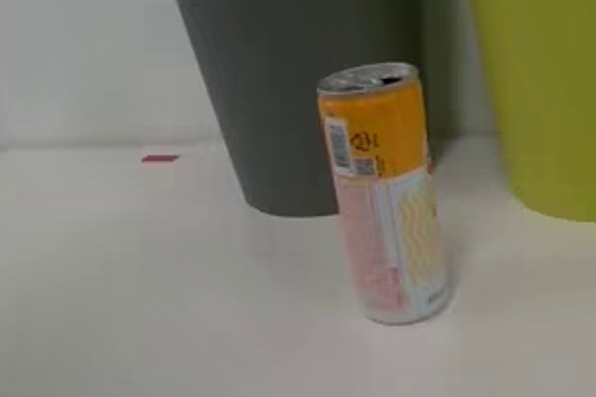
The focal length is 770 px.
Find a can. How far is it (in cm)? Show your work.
Pixel: (384, 195)
Opposite edges: (365, 65), (404, 323)
Span in the image = √((404 − 365)² + (323 − 65)²) = 261 px
Actual span ≈ 14.1 cm
Depth = focal length × actual span / span in the image = 770 × 14.1 / 261 = 41.6 cm
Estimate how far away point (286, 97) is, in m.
0.53
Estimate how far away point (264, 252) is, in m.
0.54
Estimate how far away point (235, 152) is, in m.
0.60
